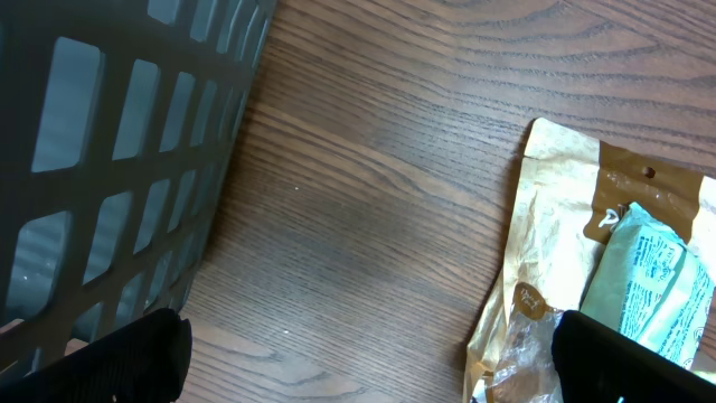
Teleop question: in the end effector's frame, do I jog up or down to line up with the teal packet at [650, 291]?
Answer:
Move down.
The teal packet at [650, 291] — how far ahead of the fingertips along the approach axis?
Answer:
8.2 centimeters in the pointing direction.
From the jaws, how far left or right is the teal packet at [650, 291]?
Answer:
Just about 15.7 centimeters right.
